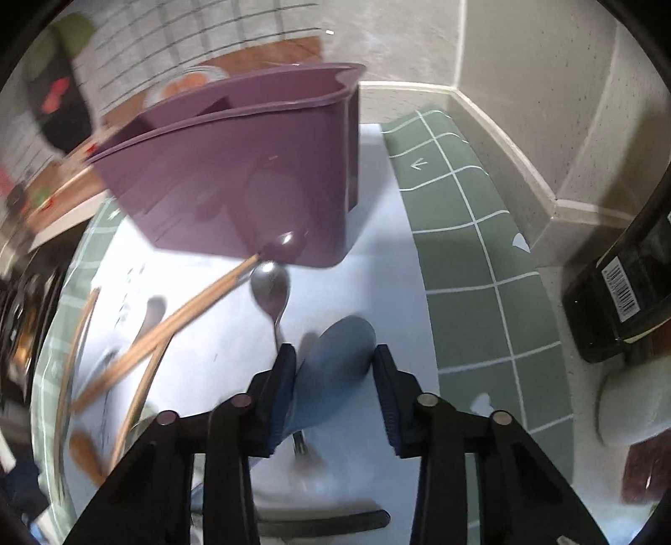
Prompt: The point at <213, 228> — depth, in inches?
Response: 5.7

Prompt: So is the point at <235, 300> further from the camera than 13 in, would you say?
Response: no

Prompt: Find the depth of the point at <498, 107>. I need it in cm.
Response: 15.0

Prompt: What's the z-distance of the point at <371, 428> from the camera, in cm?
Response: 11.6

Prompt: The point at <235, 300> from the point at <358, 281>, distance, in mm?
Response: 79

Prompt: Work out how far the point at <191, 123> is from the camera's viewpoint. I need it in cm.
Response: 8.1

